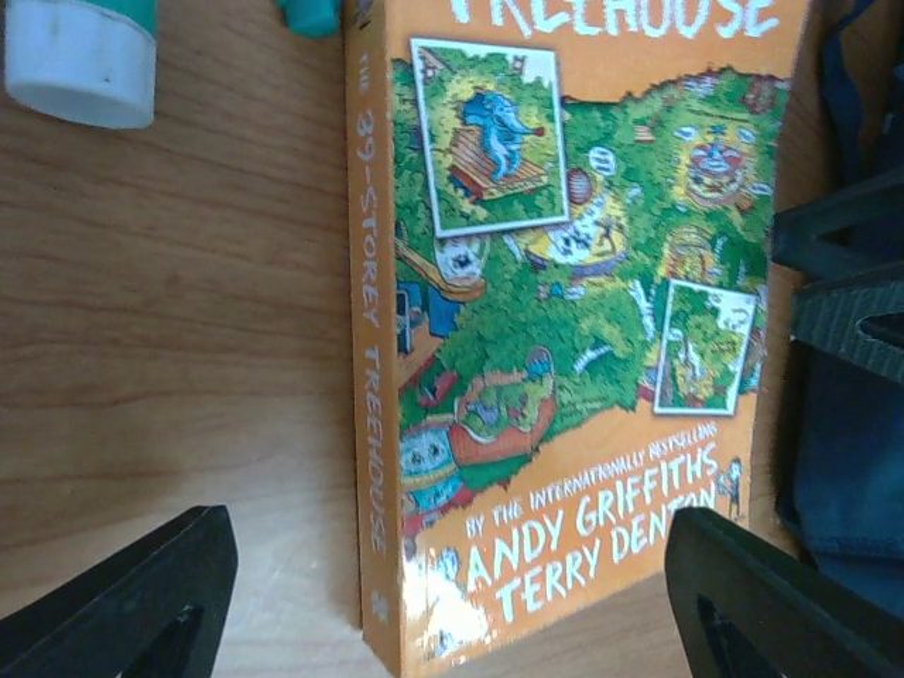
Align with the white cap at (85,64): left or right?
left

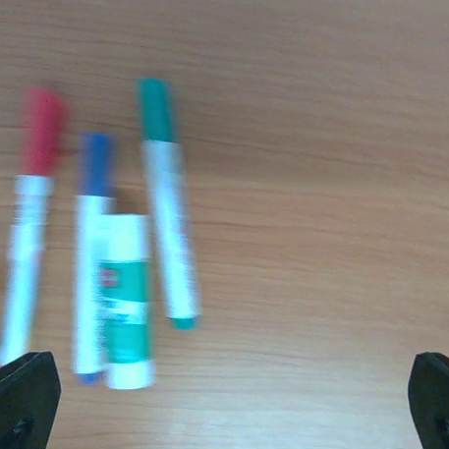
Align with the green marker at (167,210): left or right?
left

